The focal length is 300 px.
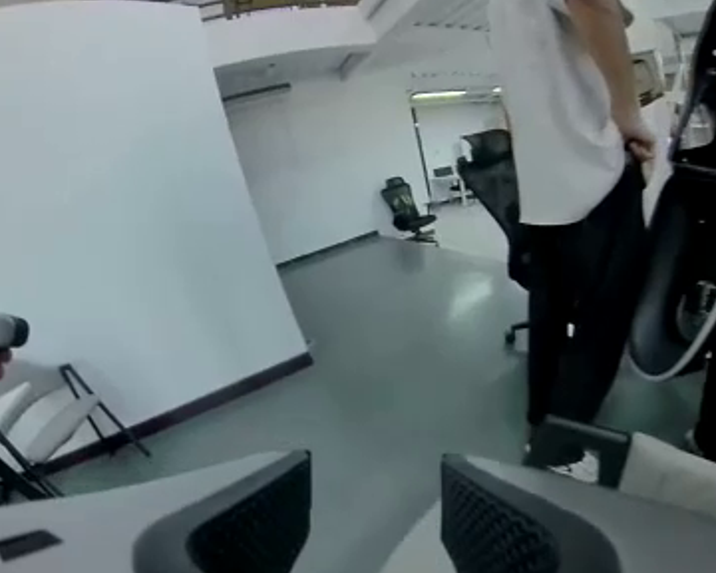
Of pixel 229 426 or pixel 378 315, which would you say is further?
pixel 378 315

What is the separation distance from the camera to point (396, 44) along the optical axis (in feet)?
10.55

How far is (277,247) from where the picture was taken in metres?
4.22

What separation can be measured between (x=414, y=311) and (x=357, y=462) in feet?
4.00

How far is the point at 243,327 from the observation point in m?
1.58

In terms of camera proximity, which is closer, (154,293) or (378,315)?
(154,293)

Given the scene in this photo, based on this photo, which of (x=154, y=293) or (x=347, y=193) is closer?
(x=154, y=293)

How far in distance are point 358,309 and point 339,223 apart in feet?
7.93

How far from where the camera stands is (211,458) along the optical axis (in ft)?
3.98

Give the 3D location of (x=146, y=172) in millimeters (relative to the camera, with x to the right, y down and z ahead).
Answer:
(-995, -552, 1235)

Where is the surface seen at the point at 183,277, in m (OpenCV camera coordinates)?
(-0.871, -0.056, 1.405)

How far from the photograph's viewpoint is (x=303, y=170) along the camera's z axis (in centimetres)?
410.9

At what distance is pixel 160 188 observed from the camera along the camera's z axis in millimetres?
1275

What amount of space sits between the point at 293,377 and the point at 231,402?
390 mm

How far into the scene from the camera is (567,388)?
672mm

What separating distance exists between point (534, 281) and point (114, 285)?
1786 millimetres

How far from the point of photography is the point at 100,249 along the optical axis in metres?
1.22

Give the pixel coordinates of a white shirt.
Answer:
(561,30)
